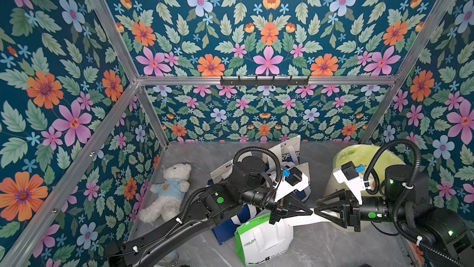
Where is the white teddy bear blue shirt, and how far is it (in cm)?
(165, 203), 91.5 cm
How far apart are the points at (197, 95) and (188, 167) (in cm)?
35.8
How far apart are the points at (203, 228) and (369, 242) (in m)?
0.747
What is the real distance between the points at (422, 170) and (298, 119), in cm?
59.9
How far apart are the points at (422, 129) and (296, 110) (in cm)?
54.6
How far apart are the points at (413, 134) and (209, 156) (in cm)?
98.2
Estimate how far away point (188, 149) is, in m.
1.216
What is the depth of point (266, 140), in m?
1.255
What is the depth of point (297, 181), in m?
0.462
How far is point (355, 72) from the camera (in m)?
0.936
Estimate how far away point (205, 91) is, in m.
1.012
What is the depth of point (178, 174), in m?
0.970
